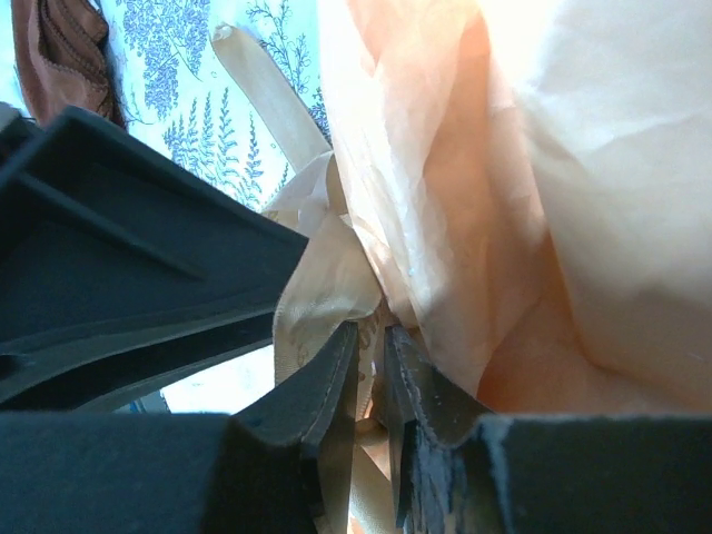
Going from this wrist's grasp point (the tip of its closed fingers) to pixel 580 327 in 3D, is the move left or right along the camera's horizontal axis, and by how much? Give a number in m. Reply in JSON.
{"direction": "right", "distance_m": 0.058}

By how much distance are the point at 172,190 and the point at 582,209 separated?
11.1 cm

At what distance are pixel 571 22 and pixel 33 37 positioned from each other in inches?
17.28

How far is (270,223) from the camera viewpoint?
136mm

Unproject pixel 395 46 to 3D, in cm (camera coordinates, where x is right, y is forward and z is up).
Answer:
(0.9, 10.6, 4.8)

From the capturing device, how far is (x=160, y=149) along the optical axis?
0.34 meters

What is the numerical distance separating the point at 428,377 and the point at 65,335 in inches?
3.16

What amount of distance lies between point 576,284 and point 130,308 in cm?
11.5

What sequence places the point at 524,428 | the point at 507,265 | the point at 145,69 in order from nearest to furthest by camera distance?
1. the point at 524,428
2. the point at 507,265
3. the point at 145,69

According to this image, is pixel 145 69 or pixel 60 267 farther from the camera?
pixel 145 69

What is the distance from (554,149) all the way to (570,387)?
6.5cm

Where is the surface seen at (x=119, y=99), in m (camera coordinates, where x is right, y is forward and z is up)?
(-0.186, 0.385, 0.132)

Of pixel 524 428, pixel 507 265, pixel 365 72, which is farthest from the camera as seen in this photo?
pixel 507 265

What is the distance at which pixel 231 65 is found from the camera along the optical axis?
0.27m

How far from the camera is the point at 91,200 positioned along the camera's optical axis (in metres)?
0.13

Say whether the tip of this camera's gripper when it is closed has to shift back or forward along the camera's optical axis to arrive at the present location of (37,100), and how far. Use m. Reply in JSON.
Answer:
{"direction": "forward", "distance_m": 0.290}

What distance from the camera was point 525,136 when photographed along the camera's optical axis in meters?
0.12

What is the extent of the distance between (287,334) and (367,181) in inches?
1.82

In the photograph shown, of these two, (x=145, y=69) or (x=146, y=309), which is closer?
(x=146, y=309)

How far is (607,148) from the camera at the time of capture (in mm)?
115

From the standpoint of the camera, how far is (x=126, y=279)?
123mm

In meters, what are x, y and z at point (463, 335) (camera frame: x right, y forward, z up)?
(0.027, 0.119, -0.017)

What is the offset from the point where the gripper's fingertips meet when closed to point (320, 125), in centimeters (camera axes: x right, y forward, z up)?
(-2.1, 7.2, 8.5)

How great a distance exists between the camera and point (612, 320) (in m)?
0.12

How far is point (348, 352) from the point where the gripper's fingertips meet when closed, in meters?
0.03

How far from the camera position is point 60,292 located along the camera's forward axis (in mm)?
118

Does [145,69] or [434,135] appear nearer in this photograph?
[434,135]
